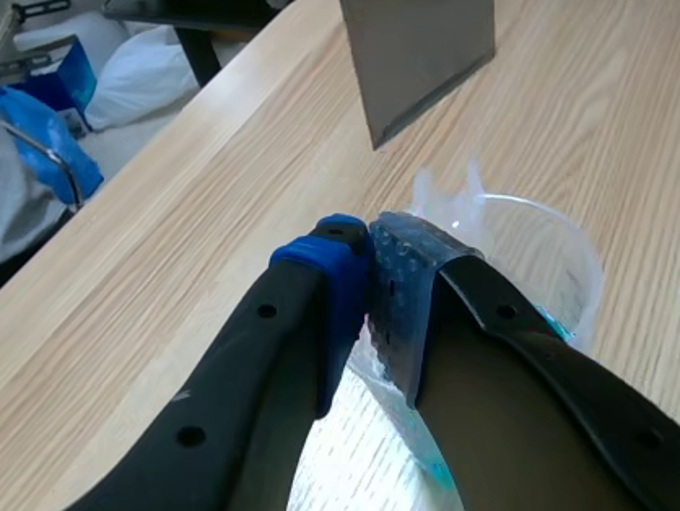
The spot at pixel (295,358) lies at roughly 3.5 inches from the camera.
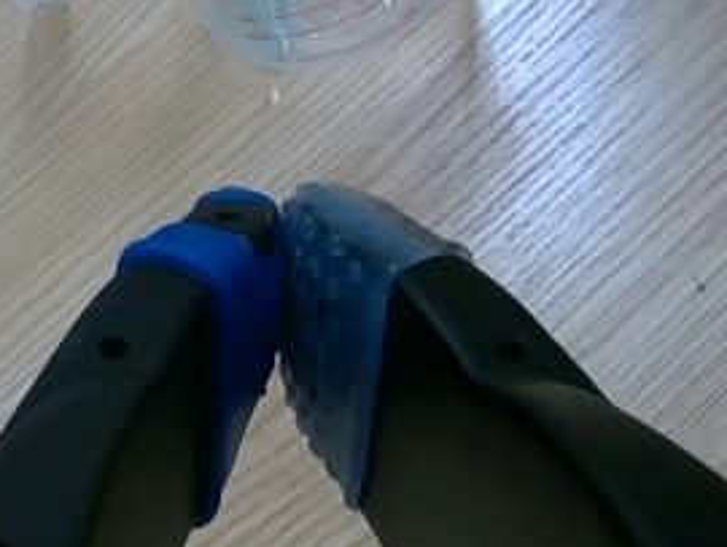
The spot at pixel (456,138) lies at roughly 10.5 inches from the camera.
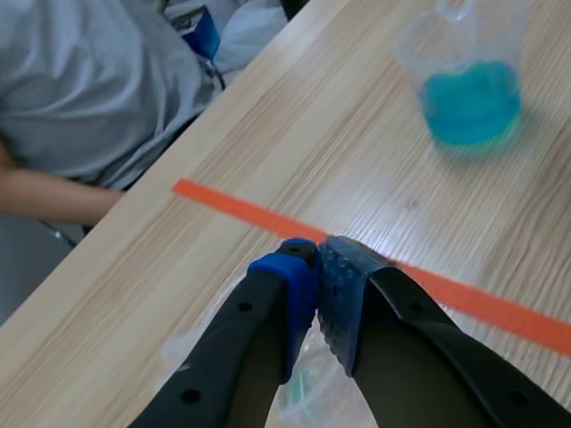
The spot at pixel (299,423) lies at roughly 11.3 inches from the camera.
